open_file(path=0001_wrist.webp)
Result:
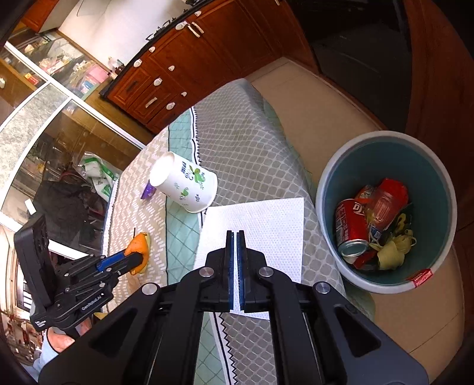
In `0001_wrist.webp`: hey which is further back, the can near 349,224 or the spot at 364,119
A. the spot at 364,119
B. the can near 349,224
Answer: A. the spot at 364,119
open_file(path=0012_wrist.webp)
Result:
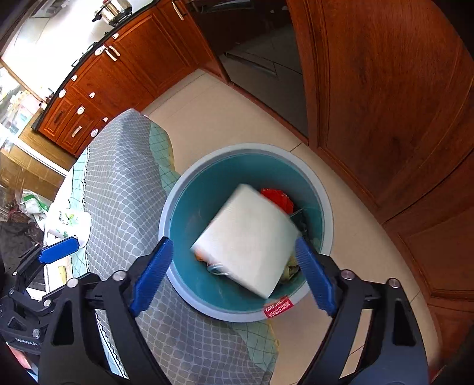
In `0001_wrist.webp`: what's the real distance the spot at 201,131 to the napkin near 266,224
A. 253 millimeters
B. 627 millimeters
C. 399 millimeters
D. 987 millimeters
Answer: A. 253 millimeters
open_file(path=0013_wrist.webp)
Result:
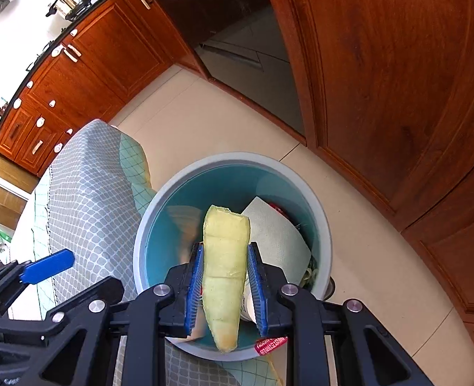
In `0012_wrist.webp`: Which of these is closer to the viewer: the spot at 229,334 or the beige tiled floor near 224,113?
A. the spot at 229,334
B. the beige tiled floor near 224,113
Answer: A. the spot at 229,334
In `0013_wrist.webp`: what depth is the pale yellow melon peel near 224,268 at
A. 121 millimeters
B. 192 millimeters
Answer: A. 121 millimeters
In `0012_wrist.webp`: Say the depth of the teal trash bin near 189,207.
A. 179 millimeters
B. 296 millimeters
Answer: B. 296 millimeters
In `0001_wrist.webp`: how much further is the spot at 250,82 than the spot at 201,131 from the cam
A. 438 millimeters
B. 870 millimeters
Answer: B. 870 millimeters
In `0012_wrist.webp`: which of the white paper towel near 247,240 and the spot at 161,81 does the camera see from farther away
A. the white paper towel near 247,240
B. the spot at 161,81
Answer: B. the spot at 161,81
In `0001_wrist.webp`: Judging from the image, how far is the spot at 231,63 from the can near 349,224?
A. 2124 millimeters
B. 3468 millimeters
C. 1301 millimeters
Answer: C. 1301 millimeters
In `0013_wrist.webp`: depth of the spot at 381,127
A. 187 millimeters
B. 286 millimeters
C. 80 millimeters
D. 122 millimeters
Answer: B. 286 millimeters
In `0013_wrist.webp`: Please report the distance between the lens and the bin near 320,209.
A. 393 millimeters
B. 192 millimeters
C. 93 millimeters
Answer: B. 192 millimeters
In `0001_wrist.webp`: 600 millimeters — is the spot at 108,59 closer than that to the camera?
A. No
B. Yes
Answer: A. No
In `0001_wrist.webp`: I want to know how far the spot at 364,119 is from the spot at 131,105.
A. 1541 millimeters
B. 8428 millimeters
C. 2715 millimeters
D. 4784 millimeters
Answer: A. 1541 millimeters
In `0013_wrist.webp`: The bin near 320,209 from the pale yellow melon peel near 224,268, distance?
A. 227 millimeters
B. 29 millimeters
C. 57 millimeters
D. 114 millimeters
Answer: D. 114 millimeters
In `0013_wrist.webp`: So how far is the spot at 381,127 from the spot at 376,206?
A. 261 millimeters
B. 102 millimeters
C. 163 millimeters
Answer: A. 261 millimeters
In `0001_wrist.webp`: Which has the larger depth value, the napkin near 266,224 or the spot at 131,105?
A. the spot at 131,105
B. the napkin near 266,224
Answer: A. the spot at 131,105
